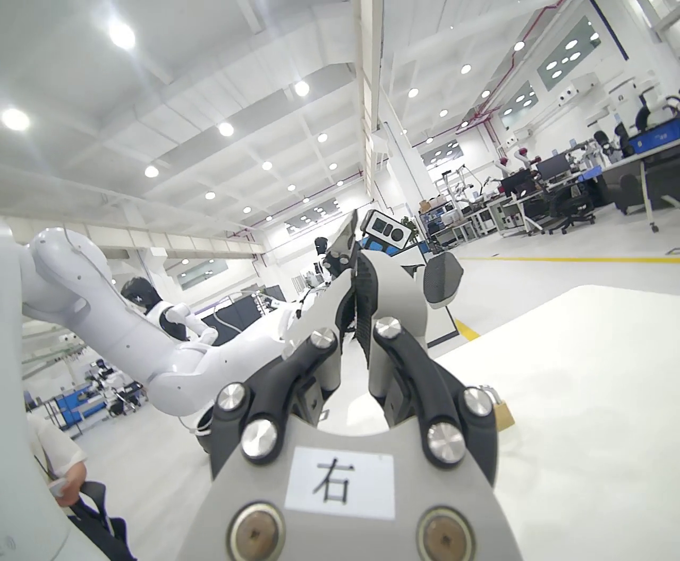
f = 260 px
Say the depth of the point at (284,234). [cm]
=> 651.1 centimeters
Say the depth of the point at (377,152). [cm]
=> 545.2 centimeters
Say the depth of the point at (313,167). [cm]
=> 569.0 centimeters
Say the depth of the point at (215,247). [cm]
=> 604.3 centimeters
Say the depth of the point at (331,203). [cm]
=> 661.8 centimeters
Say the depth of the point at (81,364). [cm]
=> 401.3 centimeters
